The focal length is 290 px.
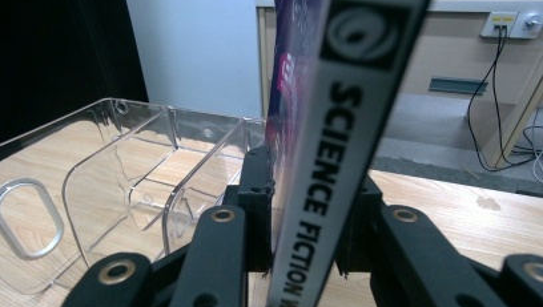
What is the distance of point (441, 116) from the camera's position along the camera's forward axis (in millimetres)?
1772

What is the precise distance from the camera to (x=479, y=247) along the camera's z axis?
11.85 inches

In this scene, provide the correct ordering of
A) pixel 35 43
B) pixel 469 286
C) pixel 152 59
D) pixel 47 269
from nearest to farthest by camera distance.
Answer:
pixel 469 286
pixel 47 269
pixel 35 43
pixel 152 59

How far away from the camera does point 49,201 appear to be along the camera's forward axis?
25.5 cm

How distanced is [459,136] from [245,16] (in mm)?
1319

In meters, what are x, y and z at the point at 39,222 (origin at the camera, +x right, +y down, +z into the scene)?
(-0.208, 0.062, 0.256)

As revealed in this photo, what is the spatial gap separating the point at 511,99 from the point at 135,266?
156.8 cm

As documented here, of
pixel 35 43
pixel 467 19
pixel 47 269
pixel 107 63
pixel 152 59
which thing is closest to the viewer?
pixel 47 269

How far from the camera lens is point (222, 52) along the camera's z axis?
1.584m

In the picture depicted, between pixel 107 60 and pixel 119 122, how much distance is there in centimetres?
149.3

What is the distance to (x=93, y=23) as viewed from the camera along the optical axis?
1.402 m

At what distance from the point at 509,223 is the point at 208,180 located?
13.52 inches

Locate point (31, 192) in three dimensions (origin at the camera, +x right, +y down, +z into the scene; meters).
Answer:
(-0.206, 0.033, 0.245)

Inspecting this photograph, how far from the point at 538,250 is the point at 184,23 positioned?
1675 millimetres

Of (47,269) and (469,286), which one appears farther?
(47,269)

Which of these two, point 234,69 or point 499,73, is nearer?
point 499,73

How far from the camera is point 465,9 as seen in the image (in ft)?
3.510

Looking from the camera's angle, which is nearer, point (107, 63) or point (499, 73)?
point (499, 73)

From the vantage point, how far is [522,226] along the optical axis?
32.5 centimetres

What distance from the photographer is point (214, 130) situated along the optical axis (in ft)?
0.919

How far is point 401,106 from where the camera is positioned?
1.881 m

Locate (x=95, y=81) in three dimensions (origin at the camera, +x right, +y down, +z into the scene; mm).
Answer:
(-963, -393, 1561)

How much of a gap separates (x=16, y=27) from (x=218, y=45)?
0.884 m
